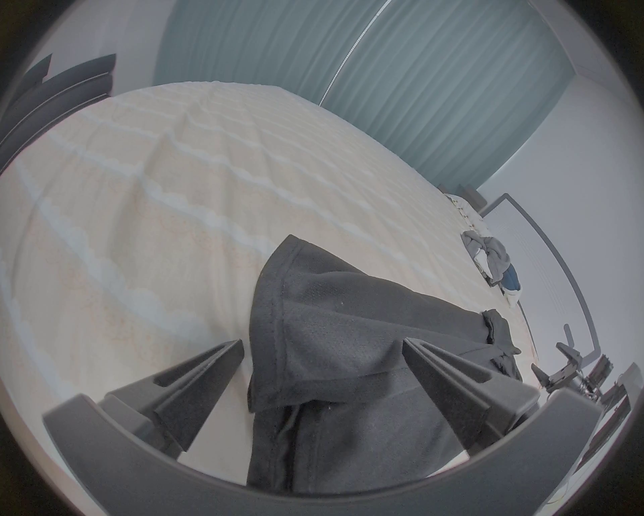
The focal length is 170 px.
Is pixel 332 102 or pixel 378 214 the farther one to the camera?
pixel 332 102

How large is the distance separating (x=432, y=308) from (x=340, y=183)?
0.219 meters

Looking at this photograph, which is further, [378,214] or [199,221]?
[378,214]

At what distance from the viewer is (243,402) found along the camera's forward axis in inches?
2.71

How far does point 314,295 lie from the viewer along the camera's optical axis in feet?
0.383

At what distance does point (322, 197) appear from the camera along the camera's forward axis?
0.688ft

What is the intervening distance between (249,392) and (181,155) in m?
0.220

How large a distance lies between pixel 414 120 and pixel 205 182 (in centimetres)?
159.7

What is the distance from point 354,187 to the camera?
279mm

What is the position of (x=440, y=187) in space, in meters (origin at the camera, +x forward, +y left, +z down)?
(1.450, -1.195, -0.697)

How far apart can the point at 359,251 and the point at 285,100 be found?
0.782 meters

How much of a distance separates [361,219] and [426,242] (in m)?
0.178

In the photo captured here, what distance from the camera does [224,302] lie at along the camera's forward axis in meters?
0.095

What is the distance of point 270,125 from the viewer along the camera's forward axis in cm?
28.5

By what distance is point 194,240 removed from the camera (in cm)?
10.4

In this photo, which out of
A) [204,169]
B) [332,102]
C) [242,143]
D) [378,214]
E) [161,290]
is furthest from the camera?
[332,102]

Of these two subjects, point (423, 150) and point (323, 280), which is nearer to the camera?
point (323, 280)

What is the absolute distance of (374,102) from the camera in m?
0.991

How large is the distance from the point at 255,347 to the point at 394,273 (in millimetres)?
167

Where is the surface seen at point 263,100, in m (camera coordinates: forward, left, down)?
(0.413, 0.178, -0.492)

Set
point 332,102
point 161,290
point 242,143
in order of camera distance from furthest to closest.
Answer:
point 332,102 > point 242,143 > point 161,290

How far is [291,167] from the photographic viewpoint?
0.719 ft

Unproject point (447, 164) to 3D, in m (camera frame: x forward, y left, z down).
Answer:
(1.270, -1.176, -0.871)
